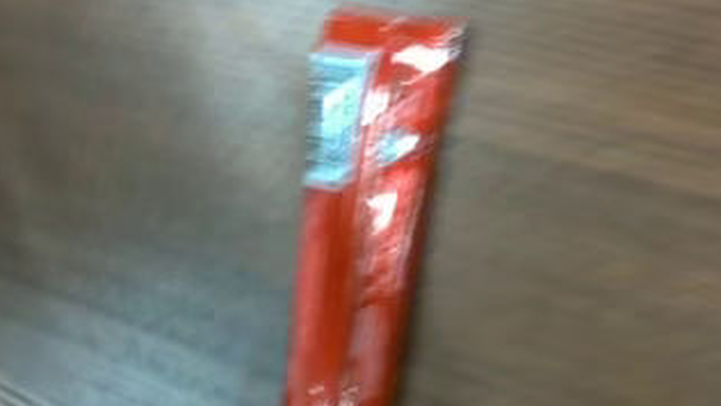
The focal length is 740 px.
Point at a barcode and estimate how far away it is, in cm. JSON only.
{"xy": [338, 71], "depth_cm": 18.1}
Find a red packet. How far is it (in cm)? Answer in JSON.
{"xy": [384, 60], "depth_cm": 17.7}
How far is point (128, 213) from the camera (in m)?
0.216
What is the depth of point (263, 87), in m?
0.194
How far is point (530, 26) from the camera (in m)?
0.167
